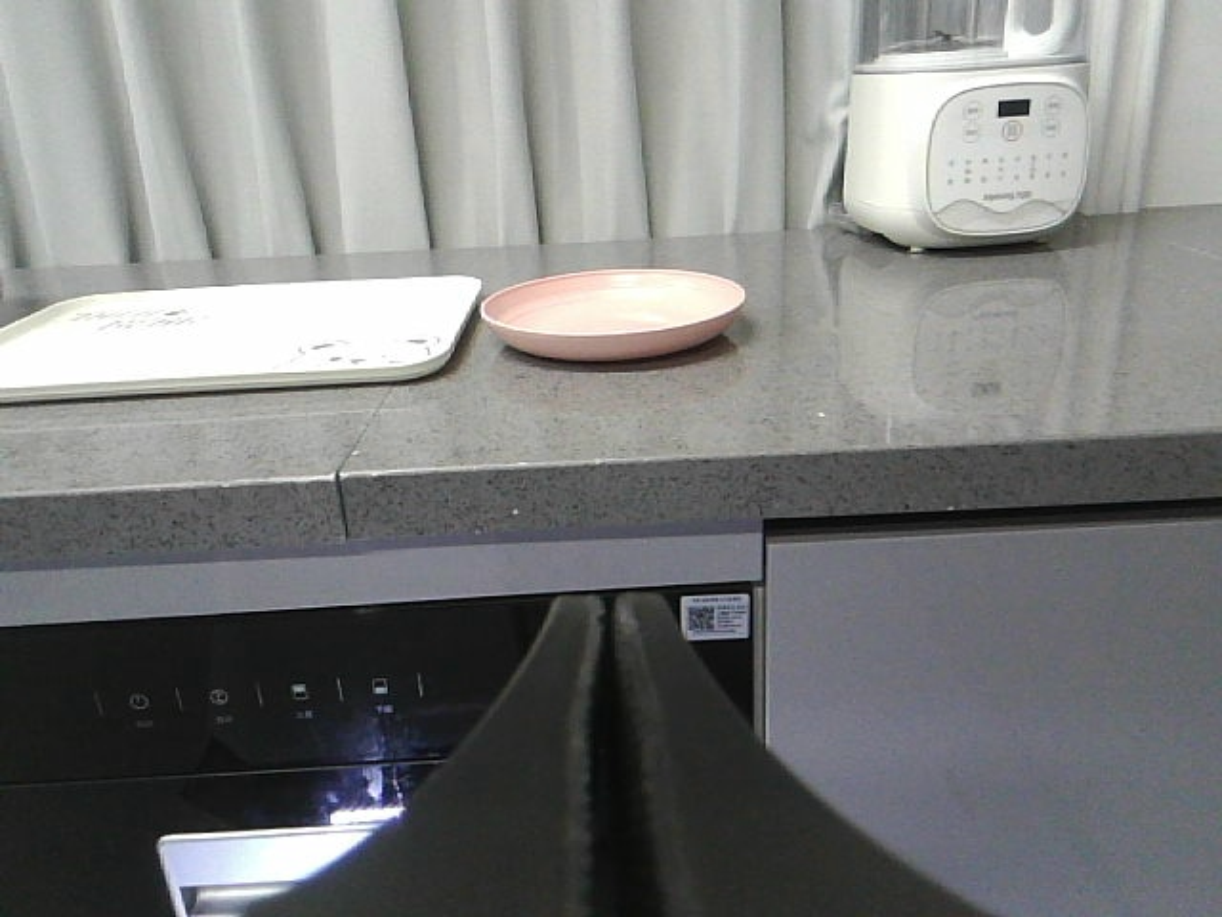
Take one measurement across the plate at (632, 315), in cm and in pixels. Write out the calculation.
Real span ≈ 19.0 cm
Opposite edges: (482, 315), (736, 315)
Apparent span = 736 - 482 = 254 px
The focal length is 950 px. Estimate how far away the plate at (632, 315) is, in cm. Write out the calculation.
Distance = focal length × real span / apparent span = 950 × 19.0 / 254 = 71.1 cm
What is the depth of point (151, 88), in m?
1.033
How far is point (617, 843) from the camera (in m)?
0.103
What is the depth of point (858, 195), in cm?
98.0
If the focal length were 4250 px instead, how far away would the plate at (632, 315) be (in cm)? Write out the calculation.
Distance = focal length × real span / apparent span = 4250 × 19.0 / 254 = 317.9 cm
